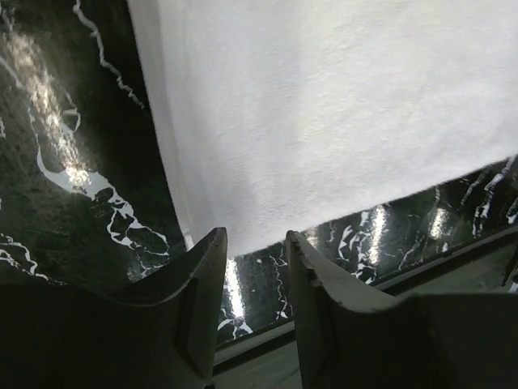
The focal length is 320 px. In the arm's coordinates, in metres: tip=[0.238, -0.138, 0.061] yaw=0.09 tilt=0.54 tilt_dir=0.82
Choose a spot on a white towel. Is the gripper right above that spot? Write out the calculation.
White towel: at (304, 113)
Spot straight below the gripper: (230, 202)
Offset right in the picture: about 0.044 m
Offset up in the picture: about 0.045 m
Picture right, in the arm's axes = (cos(yaw), sin(yaw)) = (cos(0.09), sin(0.09)) = (0.996, 0.090)
Picture up, in the arm's axes = (-sin(yaw), cos(yaw)) = (-0.090, 0.996)
Move = offset right * picture right + offset up * picture up = 0.044 * (0.996, 0.090) + 0.045 * (-0.090, 0.996) = (0.040, 0.049) m
Target = tip + move = (0.238, -0.138) + (0.040, 0.049) = (0.278, -0.089) m
Distance to move = sqrt(0.040^2 + 0.049^2) = 0.063 m
Lined up (within 0.02 m)? 0.063 >= 0.02, so no
